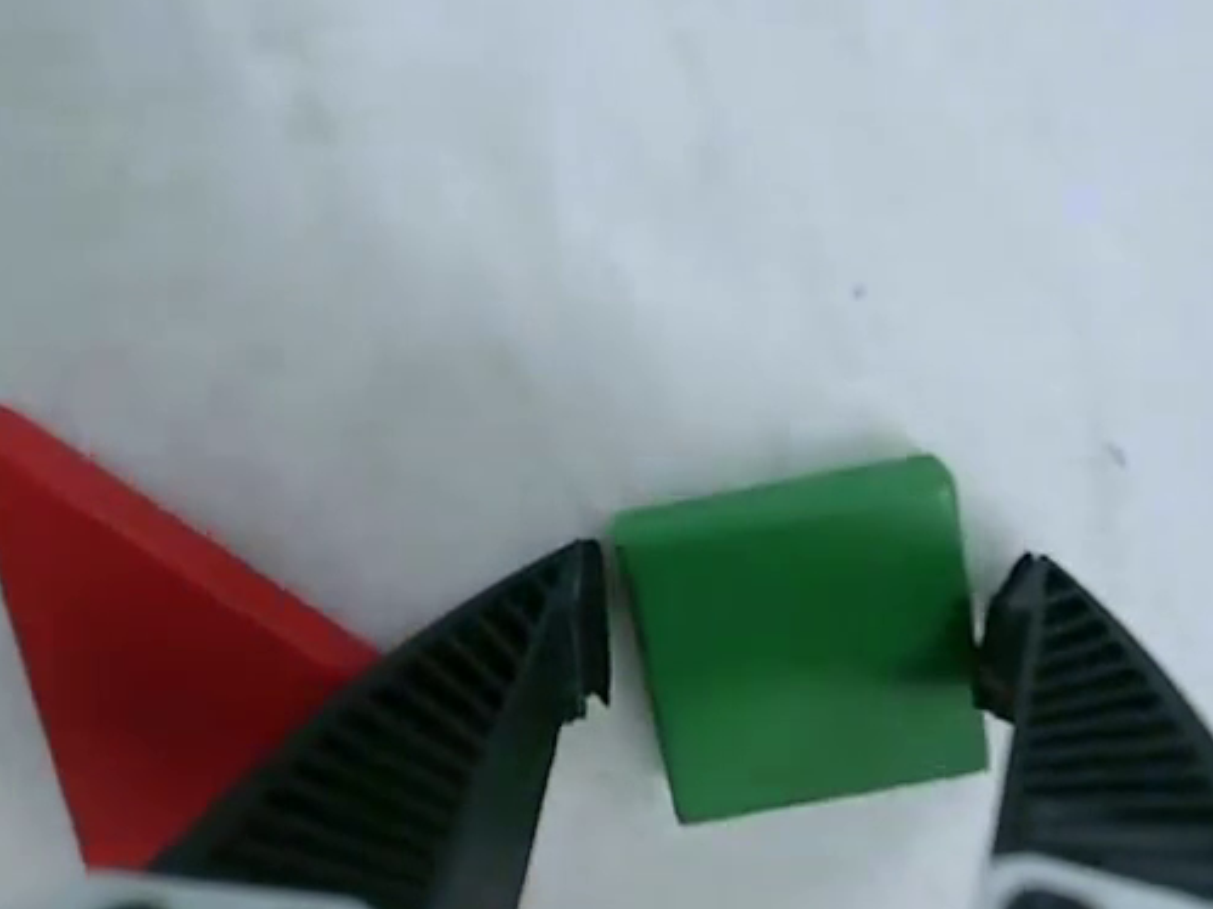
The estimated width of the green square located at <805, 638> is 3 centimetres.
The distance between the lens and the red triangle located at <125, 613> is 12 centimetres.
